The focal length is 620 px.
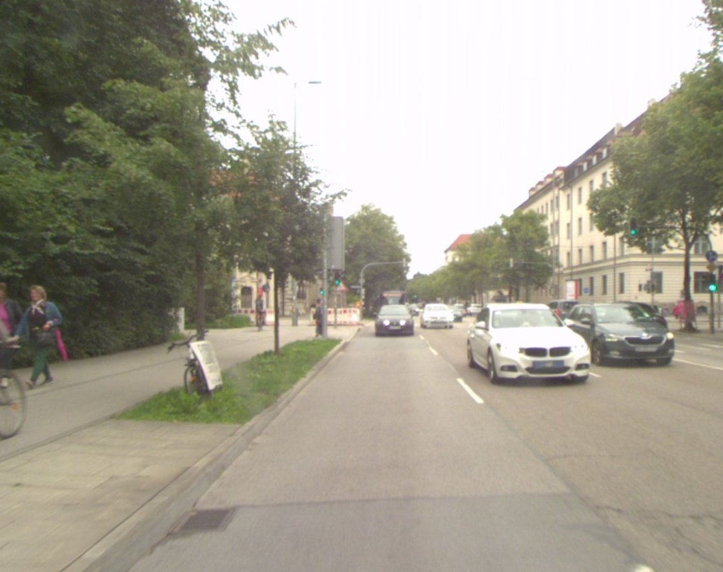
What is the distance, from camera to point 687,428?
8.20 metres

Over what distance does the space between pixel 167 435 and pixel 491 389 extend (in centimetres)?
693

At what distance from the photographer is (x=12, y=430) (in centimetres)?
655

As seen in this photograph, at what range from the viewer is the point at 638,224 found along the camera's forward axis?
3169cm

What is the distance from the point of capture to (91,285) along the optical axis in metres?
14.5

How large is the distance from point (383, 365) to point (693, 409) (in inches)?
330

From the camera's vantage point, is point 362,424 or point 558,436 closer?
point 558,436

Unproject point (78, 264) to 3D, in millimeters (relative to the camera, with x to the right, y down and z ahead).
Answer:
(-7043, -492, 15933)

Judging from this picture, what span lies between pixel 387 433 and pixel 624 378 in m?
7.58

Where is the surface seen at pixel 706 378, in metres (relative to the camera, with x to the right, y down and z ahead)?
(7.57, 2.05, 13.20)

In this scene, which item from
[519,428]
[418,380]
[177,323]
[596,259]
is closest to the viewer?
[519,428]

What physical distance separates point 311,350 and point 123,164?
1287cm

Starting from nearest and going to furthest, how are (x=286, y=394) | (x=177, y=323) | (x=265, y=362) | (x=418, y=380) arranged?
(x=286, y=394) < (x=418, y=380) < (x=265, y=362) < (x=177, y=323)

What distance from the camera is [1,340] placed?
1018 centimetres

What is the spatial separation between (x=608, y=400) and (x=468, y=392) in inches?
104

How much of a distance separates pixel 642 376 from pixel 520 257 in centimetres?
6331

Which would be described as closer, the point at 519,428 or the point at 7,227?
the point at 519,428

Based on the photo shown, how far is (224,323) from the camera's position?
3361cm

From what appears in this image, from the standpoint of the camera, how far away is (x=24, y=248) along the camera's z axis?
1242cm

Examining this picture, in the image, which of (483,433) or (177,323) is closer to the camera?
(483,433)

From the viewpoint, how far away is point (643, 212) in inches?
1124

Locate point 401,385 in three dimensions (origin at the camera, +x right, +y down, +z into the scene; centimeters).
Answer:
(91, 221, 1355)

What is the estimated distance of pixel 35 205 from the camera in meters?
13.3
